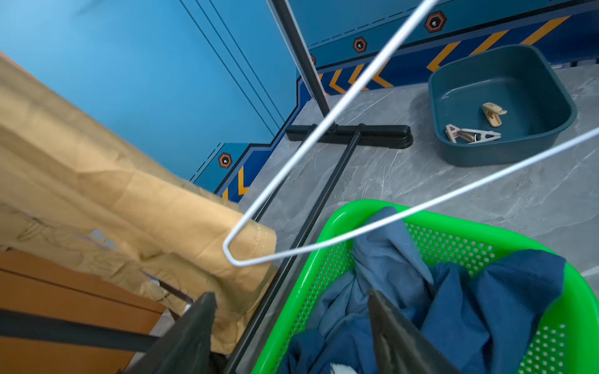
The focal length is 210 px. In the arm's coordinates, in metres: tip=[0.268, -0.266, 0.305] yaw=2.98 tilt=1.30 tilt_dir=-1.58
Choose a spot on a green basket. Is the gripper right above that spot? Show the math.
Green basket: at (466, 243)
Spot straight below the gripper: (398, 371)
Gap right in the image ≈ 0.125 m
Gap up in the image ≈ 0.098 m
Image right, in the arm's axes = (cos(yaw), sin(yaw)) = (cos(2.98), sin(2.98)) = (-0.987, 0.161)
Image up, in the arm's axes = (-sin(yaw), cos(yaw)) = (-0.161, -0.987)
Move = gap right · image right + gap up · image up = 0.125 · (-0.987, 0.161) + 0.098 · (-0.161, -0.987) = (-0.139, -0.077) m
Target = tip + move = (0.268, -0.266) + (-0.139, -0.077) = (0.129, -0.343) m
Distance to move = √((-0.139)² + (-0.077)²) = 0.159 m
Lined up (within 0.02 m)? 0.159 ≥ 0.02, so no
